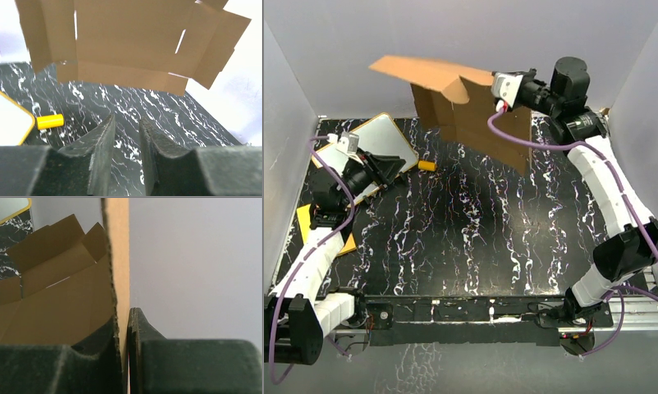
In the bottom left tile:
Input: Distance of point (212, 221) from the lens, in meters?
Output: Roughly 0.454 m
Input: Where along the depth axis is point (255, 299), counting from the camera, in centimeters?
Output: Roughly 42.1 cm
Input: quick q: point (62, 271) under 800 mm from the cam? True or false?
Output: True
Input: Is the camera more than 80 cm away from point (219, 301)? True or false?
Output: False
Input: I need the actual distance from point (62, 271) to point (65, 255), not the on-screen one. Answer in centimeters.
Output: Roughly 3.3 cm
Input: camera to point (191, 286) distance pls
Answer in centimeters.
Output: Roughly 47.5 cm
